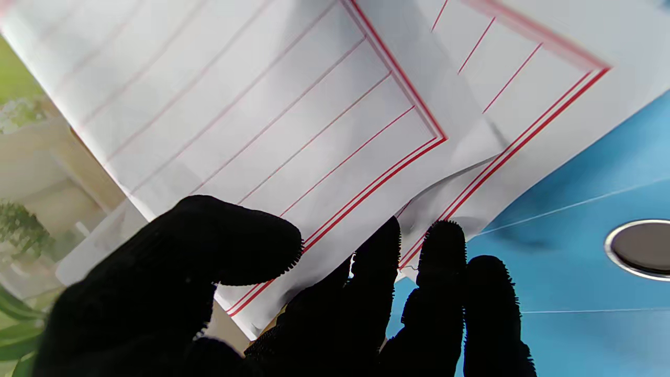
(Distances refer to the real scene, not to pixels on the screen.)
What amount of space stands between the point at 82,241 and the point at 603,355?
54.4 centimetres

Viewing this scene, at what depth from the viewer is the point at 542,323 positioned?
156 mm

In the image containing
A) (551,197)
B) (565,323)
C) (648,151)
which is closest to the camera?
(648,151)

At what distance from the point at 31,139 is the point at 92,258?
0.218m

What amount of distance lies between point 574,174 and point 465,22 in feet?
0.216

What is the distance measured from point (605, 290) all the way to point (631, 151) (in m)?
0.068

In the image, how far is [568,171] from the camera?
102 mm

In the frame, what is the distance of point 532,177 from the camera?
11.1cm

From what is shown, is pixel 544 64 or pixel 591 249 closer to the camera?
pixel 544 64

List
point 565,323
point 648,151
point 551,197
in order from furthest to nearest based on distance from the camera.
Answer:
1. point 565,323
2. point 551,197
3. point 648,151

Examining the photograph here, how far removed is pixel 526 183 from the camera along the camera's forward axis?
113mm

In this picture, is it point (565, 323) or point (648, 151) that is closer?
point (648, 151)

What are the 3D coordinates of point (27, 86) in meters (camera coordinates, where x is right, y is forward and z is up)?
(-0.494, 0.462, 0.187)

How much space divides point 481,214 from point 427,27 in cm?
8.2

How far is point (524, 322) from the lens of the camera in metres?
0.165

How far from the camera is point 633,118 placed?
8.2 cm

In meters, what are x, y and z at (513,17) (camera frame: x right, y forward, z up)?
(0.057, 0.086, 0.056)

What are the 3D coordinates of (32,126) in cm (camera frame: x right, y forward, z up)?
(-45.7, 43.7, 11.5)

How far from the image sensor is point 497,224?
0.136 metres

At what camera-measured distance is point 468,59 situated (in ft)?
0.330

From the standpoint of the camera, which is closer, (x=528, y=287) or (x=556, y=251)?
(x=556, y=251)

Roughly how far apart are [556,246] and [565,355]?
0.283 feet

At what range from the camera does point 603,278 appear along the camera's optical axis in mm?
118
